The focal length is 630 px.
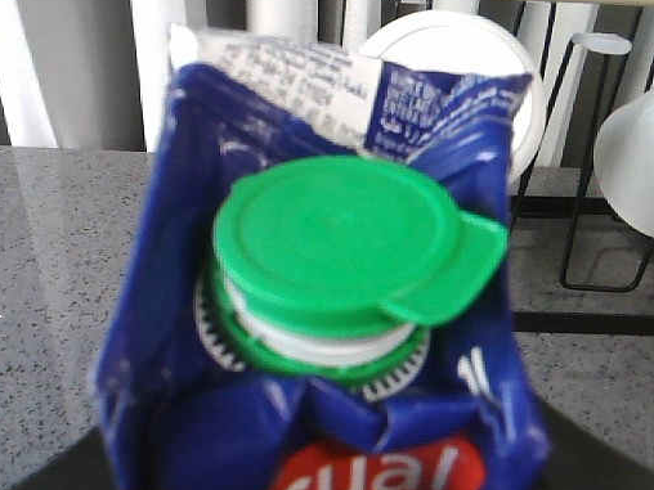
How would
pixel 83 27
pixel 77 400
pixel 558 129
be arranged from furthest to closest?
pixel 558 129, pixel 83 27, pixel 77 400

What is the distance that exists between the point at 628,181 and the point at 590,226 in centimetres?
11.9

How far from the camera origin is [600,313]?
35.1cm

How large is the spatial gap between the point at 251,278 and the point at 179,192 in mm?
15

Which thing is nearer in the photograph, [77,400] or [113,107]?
[77,400]

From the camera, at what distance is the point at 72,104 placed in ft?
1.59

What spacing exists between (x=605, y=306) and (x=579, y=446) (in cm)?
30.9

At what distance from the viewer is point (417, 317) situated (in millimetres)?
64

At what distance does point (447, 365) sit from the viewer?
76 mm

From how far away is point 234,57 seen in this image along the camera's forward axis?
0.284ft

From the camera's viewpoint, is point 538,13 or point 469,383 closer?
point 469,383

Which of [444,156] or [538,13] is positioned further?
[538,13]

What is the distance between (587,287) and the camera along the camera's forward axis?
1.202 ft

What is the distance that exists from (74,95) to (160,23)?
0.10 metres

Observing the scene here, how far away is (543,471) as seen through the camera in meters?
0.07

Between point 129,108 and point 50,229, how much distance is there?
143mm

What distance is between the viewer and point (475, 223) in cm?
7.4

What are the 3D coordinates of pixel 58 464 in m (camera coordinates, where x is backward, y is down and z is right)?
(-0.075, 0.025, -0.031)

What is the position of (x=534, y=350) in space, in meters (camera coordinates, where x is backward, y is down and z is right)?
(-0.338, 0.056, 0.110)

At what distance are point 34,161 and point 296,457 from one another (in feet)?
1.56

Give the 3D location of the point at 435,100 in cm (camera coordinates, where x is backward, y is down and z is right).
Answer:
(-8.9, -2.1, 1.6)

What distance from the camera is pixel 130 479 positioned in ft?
0.21

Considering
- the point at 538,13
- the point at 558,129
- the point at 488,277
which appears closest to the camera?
the point at 488,277
